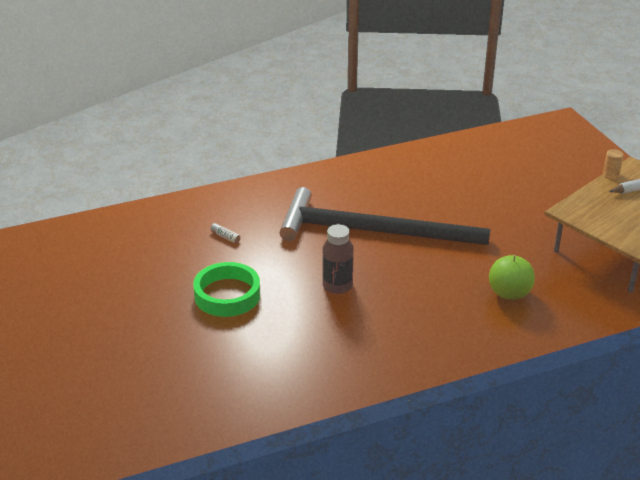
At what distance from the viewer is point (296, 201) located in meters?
1.648

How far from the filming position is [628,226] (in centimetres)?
150.8

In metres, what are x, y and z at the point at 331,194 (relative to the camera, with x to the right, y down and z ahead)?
(0.019, -0.073, 1.711)

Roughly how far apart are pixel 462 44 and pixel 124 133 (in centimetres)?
144.4

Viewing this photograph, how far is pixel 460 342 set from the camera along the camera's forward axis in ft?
4.667

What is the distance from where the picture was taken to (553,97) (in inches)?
154.39

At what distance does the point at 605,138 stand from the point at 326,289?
0.646 meters

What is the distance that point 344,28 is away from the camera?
4402mm

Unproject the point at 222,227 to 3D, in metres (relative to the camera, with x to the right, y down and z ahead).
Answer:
(-0.148, -0.019, 1.613)

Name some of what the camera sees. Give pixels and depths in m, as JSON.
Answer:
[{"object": "cylinder", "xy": [613, 164], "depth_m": 1.590}, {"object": "hammer", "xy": [374, 223], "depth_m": 1.611}]

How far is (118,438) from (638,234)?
2.509 feet

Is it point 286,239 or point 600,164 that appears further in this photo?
point 600,164

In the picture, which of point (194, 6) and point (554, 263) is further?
point (194, 6)

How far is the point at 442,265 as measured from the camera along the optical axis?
5.116 ft

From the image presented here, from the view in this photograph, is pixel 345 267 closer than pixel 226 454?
No

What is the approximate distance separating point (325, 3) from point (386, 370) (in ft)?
10.736

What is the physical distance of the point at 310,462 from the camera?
2.980 ft

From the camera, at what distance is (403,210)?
167.4cm
